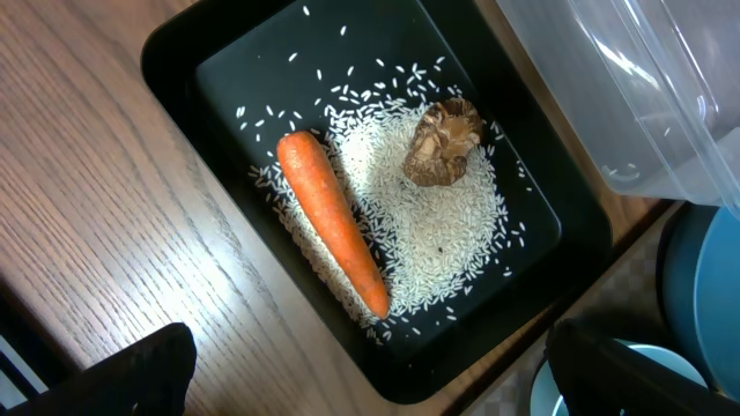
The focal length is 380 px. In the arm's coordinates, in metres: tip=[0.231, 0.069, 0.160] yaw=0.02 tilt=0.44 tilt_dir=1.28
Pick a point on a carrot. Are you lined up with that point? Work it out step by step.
Carrot: at (304, 161)
Where the gripper would land: (338, 252)
Gap right in the picture ≈ -0.021 m
Gap up in the picture ≈ 0.056 m
Picture right, in the arm's axes = (cos(yaw), sin(yaw)) = (cos(0.02), sin(0.02)) = (1.000, 0.020)
Picture up, in the arm's axes = (-sin(yaw), cos(yaw)) = (-0.020, 1.000)
Move = gap right × picture right + gap up × picture up = -0.021 × (1.000, 0.020) + 0.056 × (-0.020, 1.000) = (-0.022, 0.056) m
New position = tip + move = (0.231, 0.069) + (-0.022, 0.056) = (0.209, 0.125) m
Length of the move = √((-0.022)² + 0.056²) = 0.060 m
Lined up (within 0.02 m)? 0.060 ≥ 0.02, so no
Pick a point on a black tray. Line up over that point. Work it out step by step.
Black tray: at (216, 68)
Where the gripper would land: (338, 252)
Gap right in the picture ≈ -0.080 m
Gap up in the picture ≈ 0.119 m
Picture right, in the arm's axes = (cos(yaw), sin(yaw)) = (cos(0.02), sin(0.02)) = (1.000, 0.020)
Picture up, in the arm's axes = (-sin(yaw), cos(yaw)) = (-0.020, 1.000)
Move = gap right × picture right + gap up × picture up = -0.080 × (1.000, 0.020) + 0.119 × (-0.020, 1.000) = (-0.082, 0.117) m
New position = tip + move = (0.231, 0.069) + (-0.082, 0.117) = (0.149, 0.186) m
Length of the move = √((-0.082)² + 0.117²) = 0.143 m
Already lined up (within 0.02 m)? 0.143 ≥ 0.02, so no
